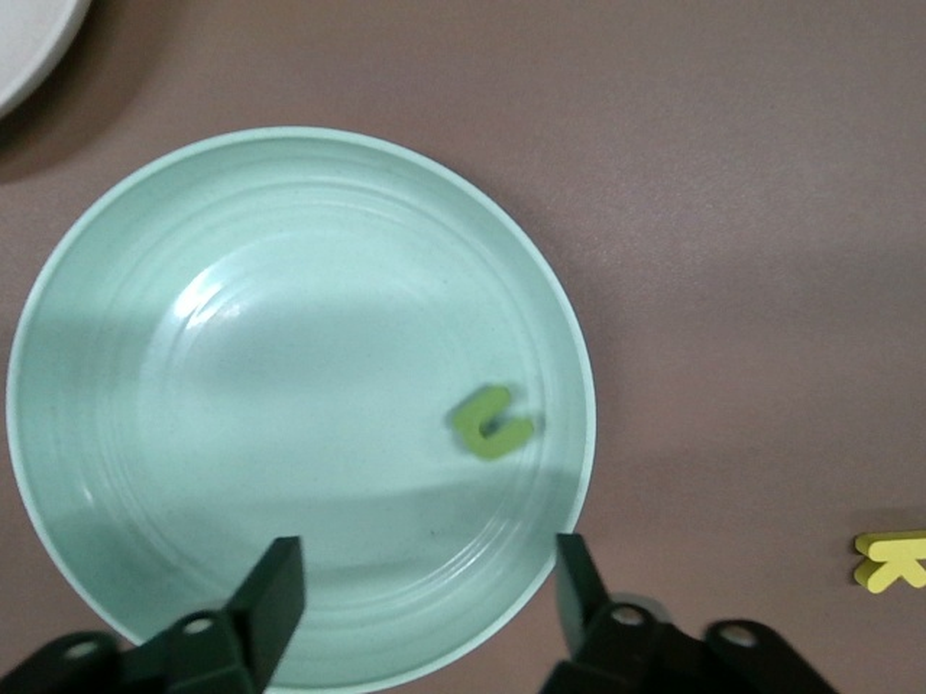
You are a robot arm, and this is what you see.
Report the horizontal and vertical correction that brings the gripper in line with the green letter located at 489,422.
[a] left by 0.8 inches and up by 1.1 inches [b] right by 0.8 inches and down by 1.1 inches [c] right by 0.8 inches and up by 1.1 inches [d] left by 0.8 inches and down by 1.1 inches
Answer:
c
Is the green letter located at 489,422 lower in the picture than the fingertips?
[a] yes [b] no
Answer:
b
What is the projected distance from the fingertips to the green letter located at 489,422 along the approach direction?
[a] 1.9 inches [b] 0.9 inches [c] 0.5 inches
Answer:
a
